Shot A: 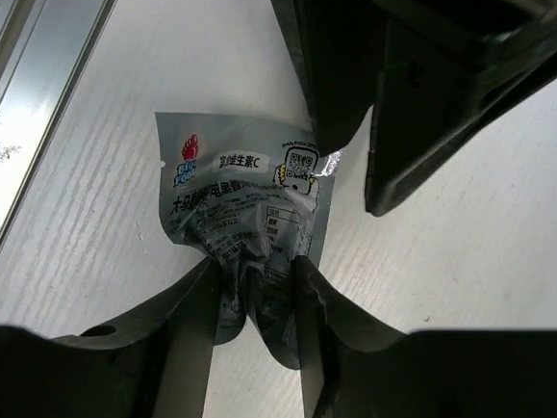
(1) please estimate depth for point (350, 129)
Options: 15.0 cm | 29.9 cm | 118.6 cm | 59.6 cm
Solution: 15.0 cm
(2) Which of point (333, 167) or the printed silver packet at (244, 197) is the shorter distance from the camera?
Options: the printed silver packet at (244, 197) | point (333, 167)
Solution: the printed silver packet at (244, 197)
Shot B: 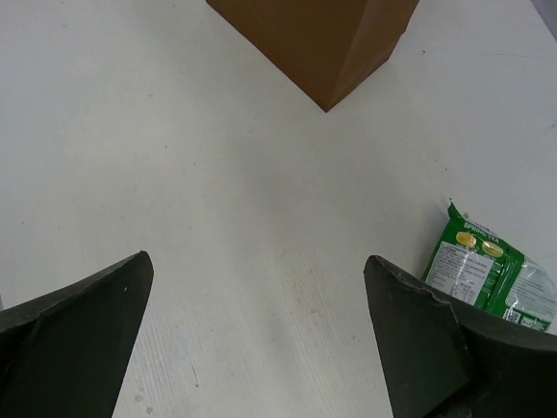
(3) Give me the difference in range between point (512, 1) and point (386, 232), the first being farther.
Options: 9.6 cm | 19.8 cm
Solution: 9.6 cm
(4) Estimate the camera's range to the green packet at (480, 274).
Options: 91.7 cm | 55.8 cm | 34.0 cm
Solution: 34.0 cm
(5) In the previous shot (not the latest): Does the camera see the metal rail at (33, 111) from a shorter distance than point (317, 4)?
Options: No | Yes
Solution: No
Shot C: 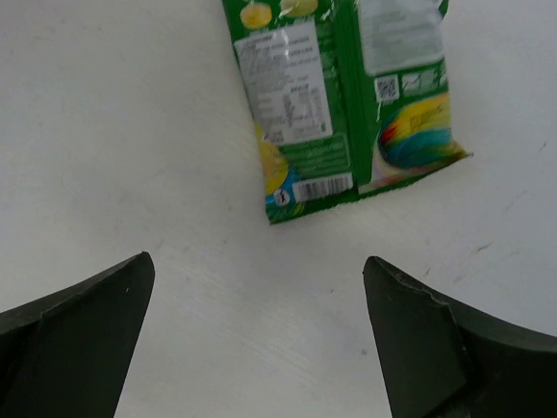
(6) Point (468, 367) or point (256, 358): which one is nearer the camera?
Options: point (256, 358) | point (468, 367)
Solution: point (468, 367)
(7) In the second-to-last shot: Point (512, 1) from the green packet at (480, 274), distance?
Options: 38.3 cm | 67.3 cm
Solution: 38.3 cm
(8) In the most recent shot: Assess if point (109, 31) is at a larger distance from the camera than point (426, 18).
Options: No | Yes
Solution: Yes
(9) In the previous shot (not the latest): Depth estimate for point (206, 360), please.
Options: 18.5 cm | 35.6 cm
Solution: 35.6 cm
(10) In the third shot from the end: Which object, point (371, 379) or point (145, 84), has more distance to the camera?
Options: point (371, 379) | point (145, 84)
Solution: point (145, 84)
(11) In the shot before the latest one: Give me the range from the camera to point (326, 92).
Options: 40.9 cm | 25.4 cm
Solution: 40.9 cm
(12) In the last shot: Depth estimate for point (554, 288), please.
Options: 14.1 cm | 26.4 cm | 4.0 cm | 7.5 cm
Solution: 26.4 cm
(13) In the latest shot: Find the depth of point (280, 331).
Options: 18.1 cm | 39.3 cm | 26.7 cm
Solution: 26.7 cm
